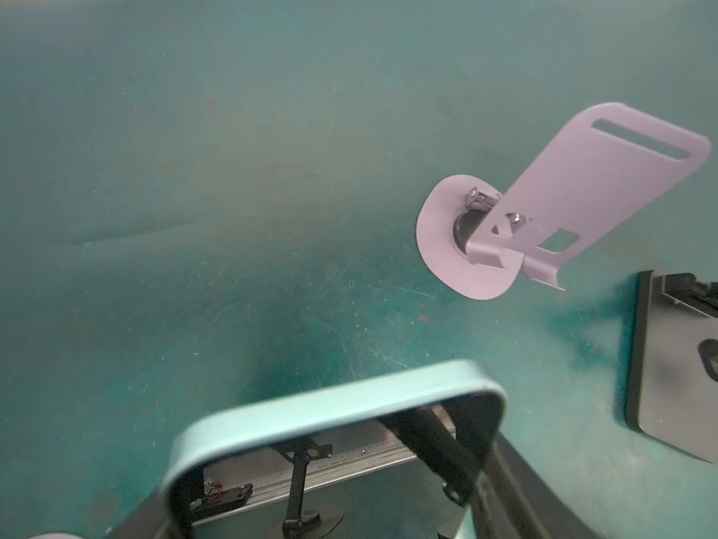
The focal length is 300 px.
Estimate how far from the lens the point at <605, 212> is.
145 mm.

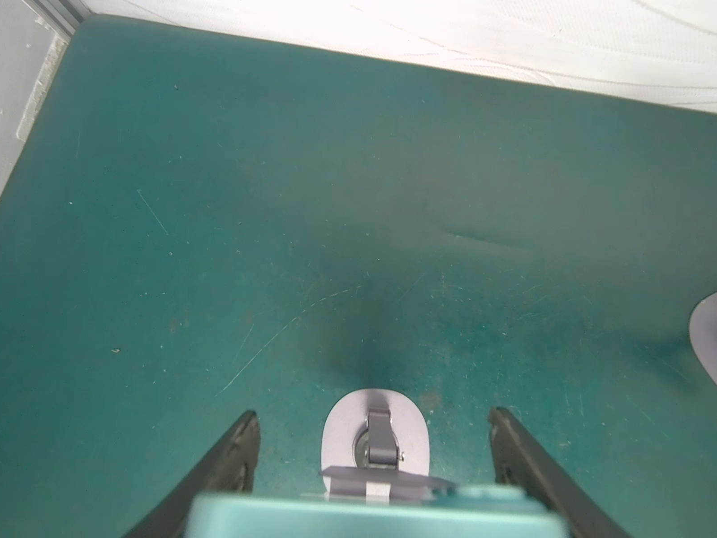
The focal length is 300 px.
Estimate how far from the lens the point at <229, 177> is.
288 mm.

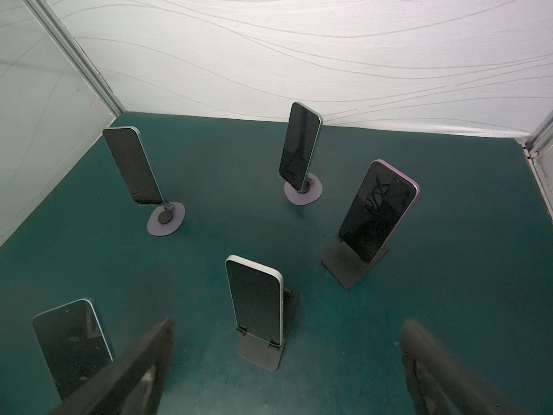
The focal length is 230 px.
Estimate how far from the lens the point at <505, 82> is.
439 mm.

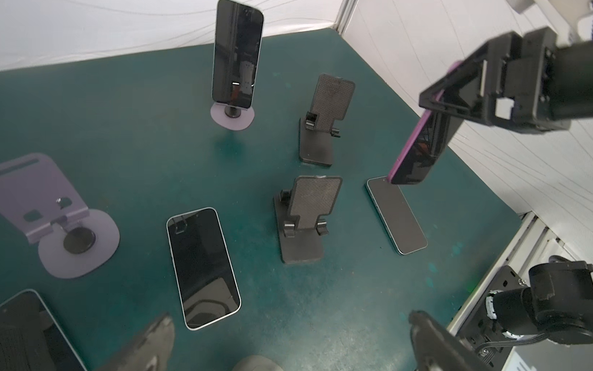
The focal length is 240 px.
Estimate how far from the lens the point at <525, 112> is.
194 mm.

